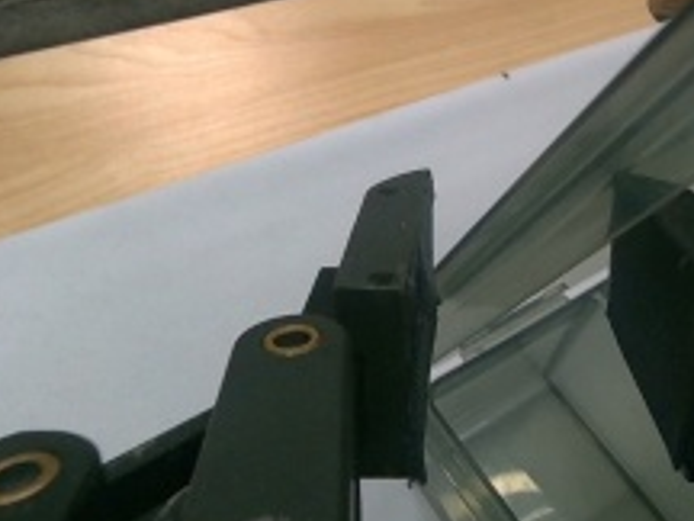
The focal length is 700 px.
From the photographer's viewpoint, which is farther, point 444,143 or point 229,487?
point 444,143

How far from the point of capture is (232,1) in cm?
141.6

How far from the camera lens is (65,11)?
1.36 metres

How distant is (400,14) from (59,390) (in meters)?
0.22

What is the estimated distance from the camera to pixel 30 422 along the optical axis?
0.17 metres

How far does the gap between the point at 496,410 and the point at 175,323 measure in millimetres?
87

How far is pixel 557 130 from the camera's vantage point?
9.71 inches

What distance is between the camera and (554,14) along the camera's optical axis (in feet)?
1.07

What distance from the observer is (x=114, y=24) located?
1.35m

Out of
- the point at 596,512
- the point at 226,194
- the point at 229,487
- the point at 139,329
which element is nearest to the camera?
the point at 229,487

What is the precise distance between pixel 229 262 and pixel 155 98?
9.8cm

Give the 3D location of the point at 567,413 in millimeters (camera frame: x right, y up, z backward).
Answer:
(59, -41, -181)

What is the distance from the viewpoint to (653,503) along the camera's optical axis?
0.549 ft

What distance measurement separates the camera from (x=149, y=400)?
180mm

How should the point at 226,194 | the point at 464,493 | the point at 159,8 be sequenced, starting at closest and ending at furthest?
the point at 464,493
the point at 226,194
the point at 159,8

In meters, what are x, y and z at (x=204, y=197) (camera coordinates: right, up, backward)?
(-0.042, 0.019, -0.218)

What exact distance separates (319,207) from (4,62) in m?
0.14

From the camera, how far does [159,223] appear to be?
0.693 ft

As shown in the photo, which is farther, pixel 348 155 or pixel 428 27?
pixel 428 27

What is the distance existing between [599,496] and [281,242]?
11.1 cm

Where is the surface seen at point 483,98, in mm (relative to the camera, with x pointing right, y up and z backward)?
(51, 61, -253)

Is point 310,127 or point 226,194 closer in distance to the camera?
point 226,194

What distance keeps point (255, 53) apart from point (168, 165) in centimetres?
7.0
